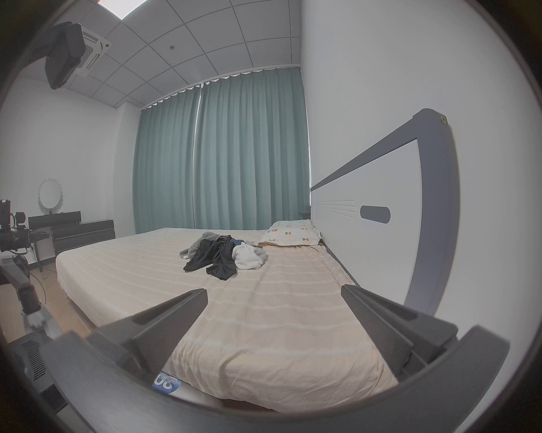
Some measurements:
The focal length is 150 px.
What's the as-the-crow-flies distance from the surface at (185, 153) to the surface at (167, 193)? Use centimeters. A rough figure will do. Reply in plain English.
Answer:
The distance separating the surface at (185, 153) and the surface at (167, 193) is roughly 74 centimeters.
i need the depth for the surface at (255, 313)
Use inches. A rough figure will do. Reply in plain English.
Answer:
The surface at (255, 313) has a depth from the camera of 14 inches.
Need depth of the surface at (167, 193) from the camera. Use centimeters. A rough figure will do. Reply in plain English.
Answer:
The surface at (167, 193) appears at a camera distance of 213 centimeters.
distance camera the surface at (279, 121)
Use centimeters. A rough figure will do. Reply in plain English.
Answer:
Along the camera's viewing axis, the surface at (279, 121) is 181 centimeters out.
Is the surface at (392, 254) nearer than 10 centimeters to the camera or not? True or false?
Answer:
false
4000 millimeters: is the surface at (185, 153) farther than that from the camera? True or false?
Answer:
false
